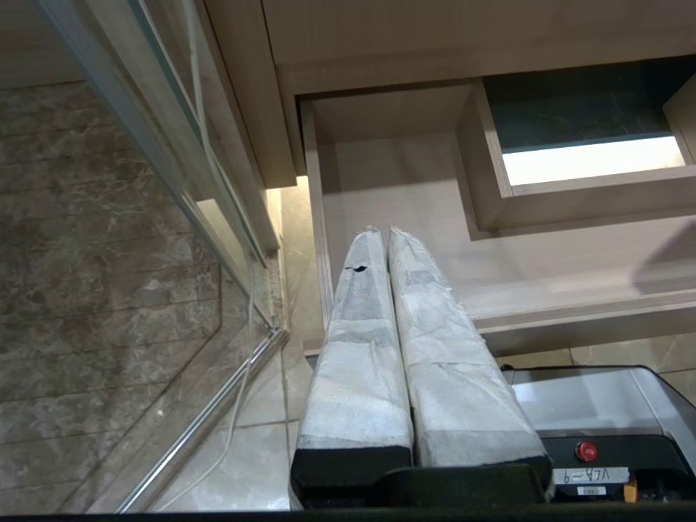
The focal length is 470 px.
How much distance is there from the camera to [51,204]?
103.6 cm

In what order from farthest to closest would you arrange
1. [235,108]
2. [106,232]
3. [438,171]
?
[106,232] → [438,171] → [235,108]

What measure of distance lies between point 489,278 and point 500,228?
89 millimetres

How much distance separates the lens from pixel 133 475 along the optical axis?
82.4 cm

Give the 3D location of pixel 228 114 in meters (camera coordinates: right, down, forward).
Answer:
(-0.152, -0.181, 0.582)

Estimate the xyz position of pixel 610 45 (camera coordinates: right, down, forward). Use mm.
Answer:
(353, -292, 638)

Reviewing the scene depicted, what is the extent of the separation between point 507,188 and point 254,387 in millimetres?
595

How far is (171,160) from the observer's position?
40.0 centimetres

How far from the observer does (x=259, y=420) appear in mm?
891

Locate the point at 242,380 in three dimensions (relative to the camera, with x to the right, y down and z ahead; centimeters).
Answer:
(-20.7, 23.0, 88.4)

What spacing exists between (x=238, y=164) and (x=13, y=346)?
2.102 feet

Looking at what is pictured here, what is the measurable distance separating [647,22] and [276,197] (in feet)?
2.25

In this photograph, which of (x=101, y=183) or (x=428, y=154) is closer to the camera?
(x=428, y=154)

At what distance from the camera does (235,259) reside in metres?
0.61

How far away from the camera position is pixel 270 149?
0.75 metres

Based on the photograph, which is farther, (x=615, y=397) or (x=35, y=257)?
(x=35, y=257)

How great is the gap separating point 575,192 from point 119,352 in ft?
2.82

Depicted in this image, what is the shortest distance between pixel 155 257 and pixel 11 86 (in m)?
0.62

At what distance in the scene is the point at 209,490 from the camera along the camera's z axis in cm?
85.2

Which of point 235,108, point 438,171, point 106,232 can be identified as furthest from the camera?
point 106,232

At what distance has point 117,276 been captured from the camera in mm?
971

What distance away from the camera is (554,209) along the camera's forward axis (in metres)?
0.73

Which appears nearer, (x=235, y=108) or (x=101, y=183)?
(x=235, y=108)
